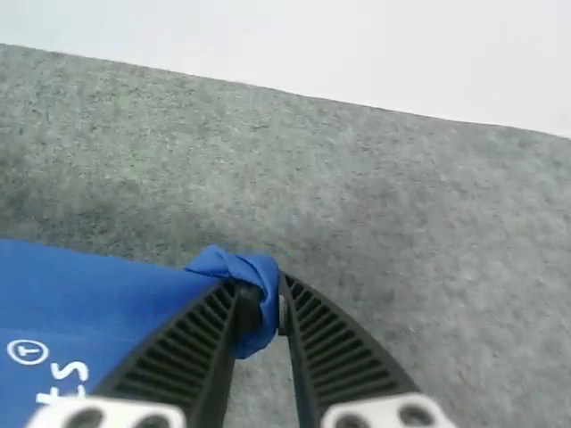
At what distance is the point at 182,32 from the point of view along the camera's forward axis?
0.262m

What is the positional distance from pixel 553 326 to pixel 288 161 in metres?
0.195

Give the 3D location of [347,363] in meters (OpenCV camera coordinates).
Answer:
(0.012, 0.034, 0.091)

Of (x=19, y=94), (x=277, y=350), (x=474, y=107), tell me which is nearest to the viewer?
(x=277, y=350)

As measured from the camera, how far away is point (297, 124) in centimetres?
28.0

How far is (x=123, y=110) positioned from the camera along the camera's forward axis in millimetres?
261

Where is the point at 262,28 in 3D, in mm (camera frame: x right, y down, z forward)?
(-20, -120, 260)

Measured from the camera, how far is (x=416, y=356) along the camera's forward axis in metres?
0.224

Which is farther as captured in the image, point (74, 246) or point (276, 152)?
point (276, 152)

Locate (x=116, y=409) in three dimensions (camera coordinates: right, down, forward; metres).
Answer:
(-0.032, 0.035, 0.073)

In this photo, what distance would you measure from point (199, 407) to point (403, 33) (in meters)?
0.258

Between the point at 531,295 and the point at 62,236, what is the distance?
280 mm

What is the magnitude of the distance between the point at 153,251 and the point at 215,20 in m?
0.149

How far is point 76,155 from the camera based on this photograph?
9.52 inches

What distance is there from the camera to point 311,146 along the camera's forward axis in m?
0.274

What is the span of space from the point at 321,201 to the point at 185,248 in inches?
3.49

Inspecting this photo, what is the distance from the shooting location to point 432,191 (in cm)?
27.6

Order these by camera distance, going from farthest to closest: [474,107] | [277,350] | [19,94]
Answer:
[474,107], [19,94], [277,350]

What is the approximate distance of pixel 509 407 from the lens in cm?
22.2

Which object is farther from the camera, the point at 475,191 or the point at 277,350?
the point at 475,191

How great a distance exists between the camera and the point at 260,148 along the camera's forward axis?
26.6cm

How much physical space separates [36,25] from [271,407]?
10.72 inches
